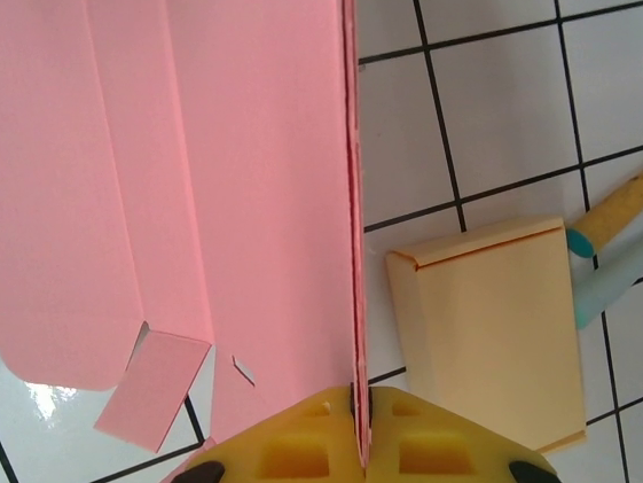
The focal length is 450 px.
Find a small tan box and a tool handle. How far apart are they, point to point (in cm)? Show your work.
Small tan box: pixel (483, 296), depth: about 26.7 cm
Tool handle: pixel (608, 218), depth: about 30.9 cm
Gap across the image: about 11.0 cm
Depth gap = 30.9 - 26.7 = 4.2 cm
Total distance = sqrt(gap across the image^2 + depth gap^2) = sqrt(11.0^2 + 4.2^2) = 11.8 cm
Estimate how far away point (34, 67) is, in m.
0.187
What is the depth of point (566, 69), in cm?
30.9
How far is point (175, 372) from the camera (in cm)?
18.7
